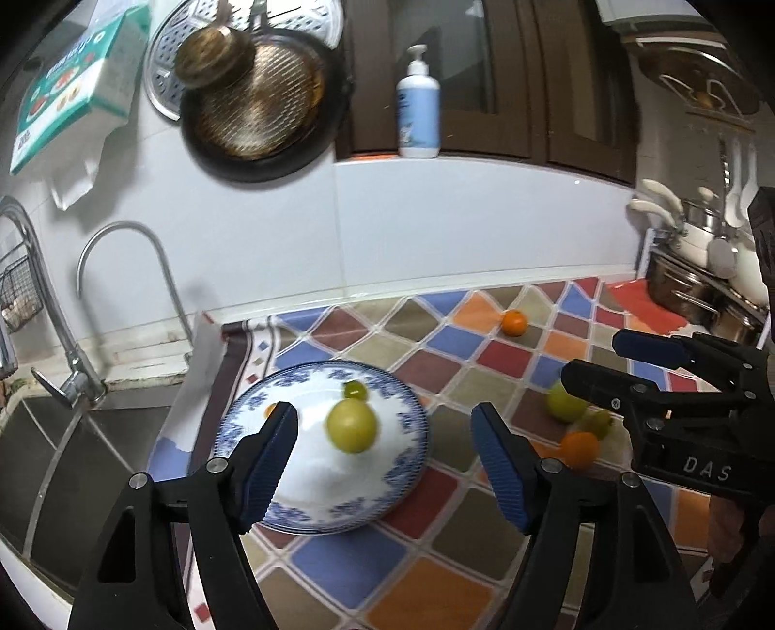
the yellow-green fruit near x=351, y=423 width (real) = 0.045 m.
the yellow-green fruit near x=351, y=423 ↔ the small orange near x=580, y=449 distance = 0.208 m.
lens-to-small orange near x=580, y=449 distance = 0.207 m.
